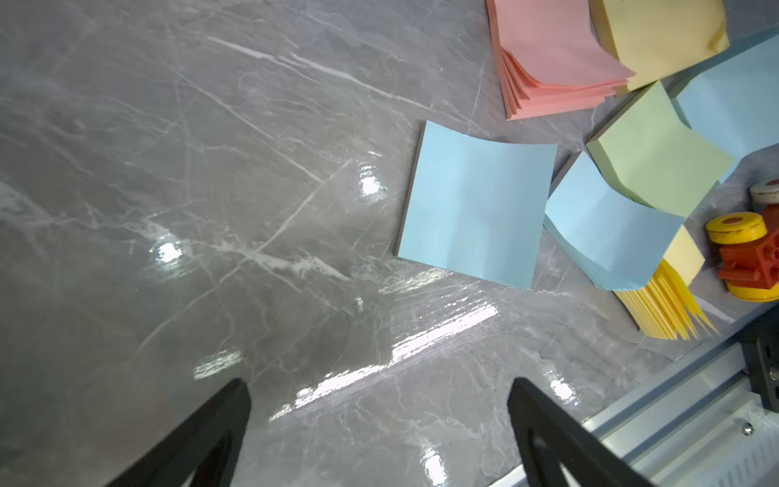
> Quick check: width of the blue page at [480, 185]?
It's about 0.078 m across.
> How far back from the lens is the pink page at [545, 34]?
Its depth is about 0.180 m.
